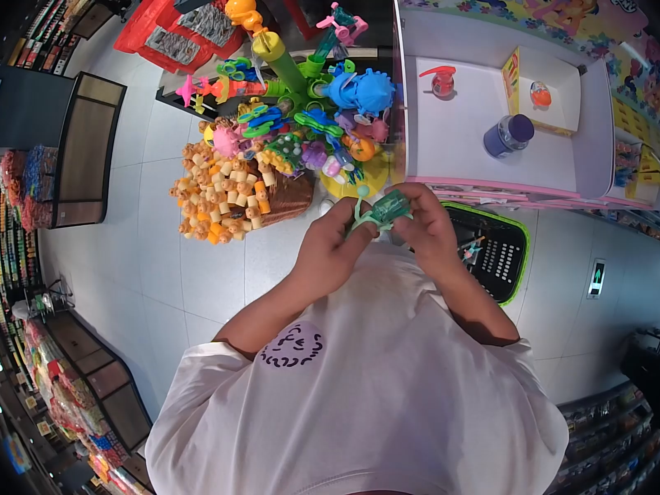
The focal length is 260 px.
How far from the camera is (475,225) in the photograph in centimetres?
119.0

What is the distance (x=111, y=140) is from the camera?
1.70 meters

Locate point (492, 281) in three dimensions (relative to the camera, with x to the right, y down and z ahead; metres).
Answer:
(0.771, 0.164, 1.024)

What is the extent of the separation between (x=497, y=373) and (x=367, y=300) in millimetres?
186

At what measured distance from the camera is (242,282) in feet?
5.16

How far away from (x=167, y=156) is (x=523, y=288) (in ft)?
8.60

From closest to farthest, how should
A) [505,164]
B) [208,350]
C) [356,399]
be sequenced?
[356,399], [208,350], [505,164]

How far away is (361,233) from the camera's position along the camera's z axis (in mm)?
278

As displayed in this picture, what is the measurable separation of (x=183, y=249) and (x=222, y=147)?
5.119 ft

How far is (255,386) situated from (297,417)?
0.05 m

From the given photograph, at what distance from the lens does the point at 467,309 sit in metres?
0.33

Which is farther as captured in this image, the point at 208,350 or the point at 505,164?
the point at 505,164

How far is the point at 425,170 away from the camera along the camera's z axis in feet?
1.46

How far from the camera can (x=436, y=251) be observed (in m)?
0.28

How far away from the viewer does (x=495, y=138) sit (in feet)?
1.15

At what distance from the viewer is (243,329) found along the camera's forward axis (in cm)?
33.1

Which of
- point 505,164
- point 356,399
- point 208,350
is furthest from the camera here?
point 505,164

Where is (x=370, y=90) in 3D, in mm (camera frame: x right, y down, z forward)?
(48, -186, 257)

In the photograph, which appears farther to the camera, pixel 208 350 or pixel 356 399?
pixel 208 350

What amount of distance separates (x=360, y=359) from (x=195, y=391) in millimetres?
199

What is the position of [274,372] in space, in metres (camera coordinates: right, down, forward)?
(-0.054, 0.121, 0.222)

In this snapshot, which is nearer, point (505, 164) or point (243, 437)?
point (243, 437)

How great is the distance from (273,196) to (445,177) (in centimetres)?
57.6
